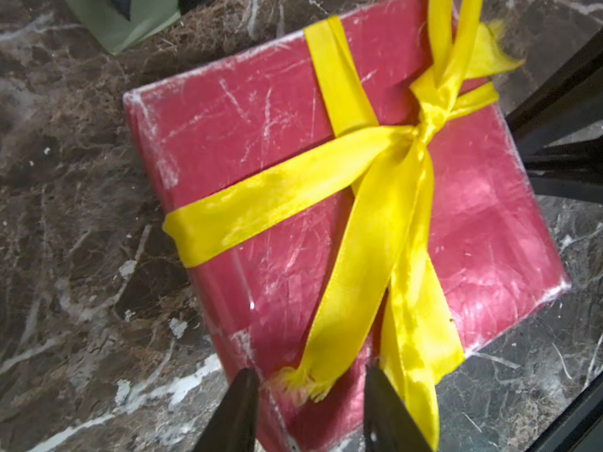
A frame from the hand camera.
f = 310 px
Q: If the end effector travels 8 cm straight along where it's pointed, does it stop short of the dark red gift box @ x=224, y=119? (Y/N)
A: N
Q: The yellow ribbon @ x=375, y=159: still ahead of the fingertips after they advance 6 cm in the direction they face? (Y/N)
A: N
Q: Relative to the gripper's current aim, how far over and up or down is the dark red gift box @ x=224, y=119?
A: left: 2.8 cm / up: 6.8 cm
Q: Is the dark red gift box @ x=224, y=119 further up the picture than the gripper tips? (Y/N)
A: Y
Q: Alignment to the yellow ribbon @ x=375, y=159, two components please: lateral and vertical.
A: right: 2.3 cm / up: 5.5 cm
